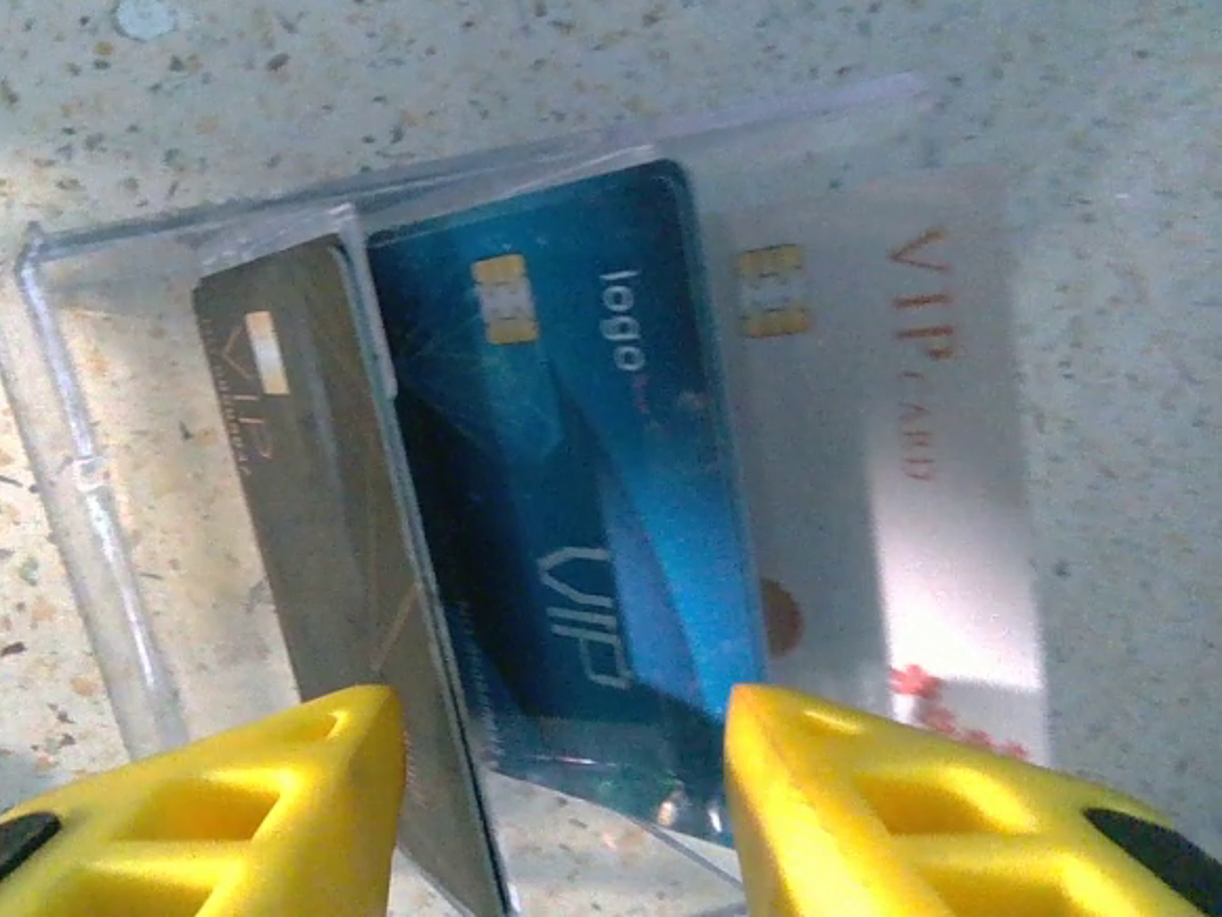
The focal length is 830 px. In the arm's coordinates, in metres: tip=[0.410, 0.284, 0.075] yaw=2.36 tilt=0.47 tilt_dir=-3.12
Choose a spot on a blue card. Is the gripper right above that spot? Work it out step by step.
Blue card: pixel (568, 495)
Going straight down, the gripper lands at: (513, 656)
Error right in the image ≈ 0.004 m
Error up in the image ≈ 0.024 m
Image right, in the arm's axes = (cos(yaw), sin(yaw)) = (cos(2.36), sin(2.36)) = (-0.710, 0.704)
Image up, in the arm's axes = (-sin(yaw), cos(yaw)) = (-0.704, -0.710)
Move = error right × image right + error up × image up = 0.004 × (-0.710, 0.704) + 0.024 × (-0.704, -0.710) = (-0.020, -0.014) m
Target = tip + move = (0.410, 0.284) + (-0.020, -0.014) = (0.390, 0.270) m
Length of the move = √((-0.020)² + (-0.014)²) = 0.024 m
Lined up (within 0.02 m)? 0.024 ≥ 0.02, so no
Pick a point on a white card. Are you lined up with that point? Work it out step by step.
White card: pixel (905, 432)
Going straight down, the gripper lands at: (513, 656)
Error right in the image ≈ 0.043 m
Error up in the image ≈ 0.032 m
Image right, in the arm's axes = (cos(yaw), sin(yaw)) = (cos(2.36), sin(2.36)) = (-0.710, 0.704)
Image up, in the arm's axes = (-sin(yaw), cos(yaw)) = (-0.704, -0.710)
Move = error right × image right + error up × image up = 0.043 × (-0.710, 0.704) + 0.032 × (-0.704, -0.710) = (-0.053, 0.008) m
Target = tip + move = (0.410, 0.284) + (-0.053, 0.008) = (0.357, 0.292) m
Length of the move = √((-0.053)² + 0.008²) = 0.054 m
Lined up (within 0.02 m)? 0.054 ≥ 0.02, so no
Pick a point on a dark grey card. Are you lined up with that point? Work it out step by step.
Dark grey card: pixel (297, 478)
Going straight down, the gripper lands at: (513, 656)
Error right in the image ≈ -0.027 m
Error up in the image ≈ 0.026 m
Image right, in the arm's axes = (cos(yaw), sin(yaw)) = (cos(2.36), sin(2.36)) = (-0.710, 0.704)
Image up, in the arm's axes = (-sin(yaw), cos(yaw)) = (-0.704, -0.710)
Move = error right × image right + error up × image up = -0.027 × (-0.710, 0.704) + 0.026 × (-0.704, -0.710) = (0.001, -0.037) m
Target = tip + move = (0.410, 0.284) + (0.001, -0.037) = (0.411, 0.247) m
Length of the move = √(0.001² + (-0.037)²) = 0.037 m
Lined up (within 0.02 m)? 0.037 ≥ 0.02, so no
